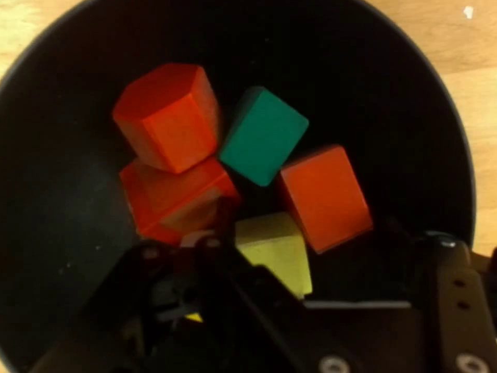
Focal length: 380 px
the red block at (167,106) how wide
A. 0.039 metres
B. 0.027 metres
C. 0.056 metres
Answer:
A. 0.039 metres
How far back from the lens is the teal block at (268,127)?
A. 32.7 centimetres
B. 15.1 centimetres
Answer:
B. 15.1 centimetres
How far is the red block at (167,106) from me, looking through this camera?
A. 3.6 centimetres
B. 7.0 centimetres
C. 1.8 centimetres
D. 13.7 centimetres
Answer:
D. 13.7 centimetres
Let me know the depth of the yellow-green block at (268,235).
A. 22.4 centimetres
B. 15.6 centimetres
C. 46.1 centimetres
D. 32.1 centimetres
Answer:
B. 15.6 centimetres
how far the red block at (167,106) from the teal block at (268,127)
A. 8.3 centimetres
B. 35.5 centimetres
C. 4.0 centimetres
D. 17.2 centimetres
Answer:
C. 4.0 centimetres
